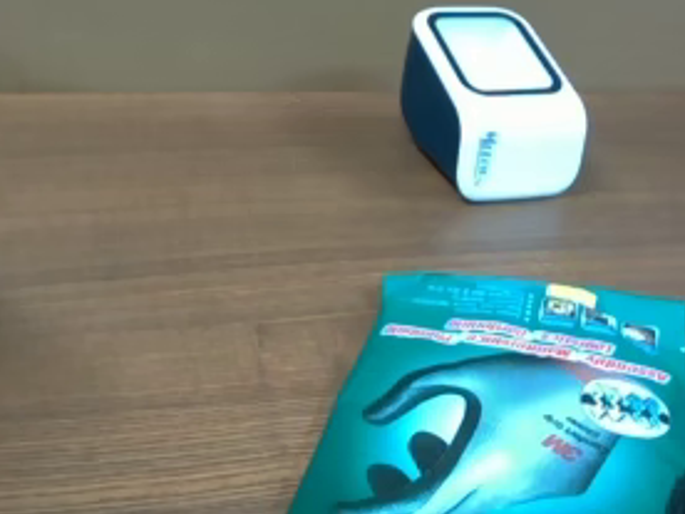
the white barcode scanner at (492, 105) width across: 11.2cm
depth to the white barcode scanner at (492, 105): 48.0cm
